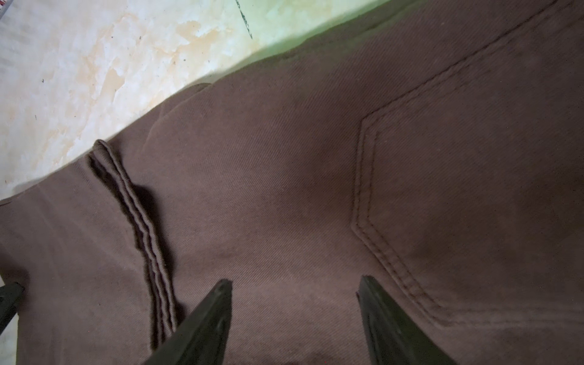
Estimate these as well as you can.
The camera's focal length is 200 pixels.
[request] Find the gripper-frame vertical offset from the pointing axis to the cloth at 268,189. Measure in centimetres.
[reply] The TCP, moving up or down in gripper coordinates to center on the cloth at 268,189, needs to go 2.0 centimetres up.
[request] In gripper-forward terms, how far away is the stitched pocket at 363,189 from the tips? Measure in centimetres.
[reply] Something like 4.6 centimetres.
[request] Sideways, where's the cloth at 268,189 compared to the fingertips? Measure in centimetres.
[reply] Maybe 1.8 centimetres to the left.
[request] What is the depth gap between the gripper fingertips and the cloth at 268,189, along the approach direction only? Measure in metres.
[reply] 0.059 metres from the fingertips.
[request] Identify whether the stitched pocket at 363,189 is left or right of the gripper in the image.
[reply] I'm going with right.
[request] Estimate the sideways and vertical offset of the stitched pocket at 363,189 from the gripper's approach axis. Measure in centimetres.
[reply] It's 4.2 centimetres to the right and 2.8 centimetres up.
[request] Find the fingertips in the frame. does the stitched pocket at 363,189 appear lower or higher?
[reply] In the frame, the stitched pocket at 363,189 appears higher than the fingertips.
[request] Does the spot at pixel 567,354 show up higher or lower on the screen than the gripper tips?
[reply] The spot at pixel 567,354 is lower in the shot.
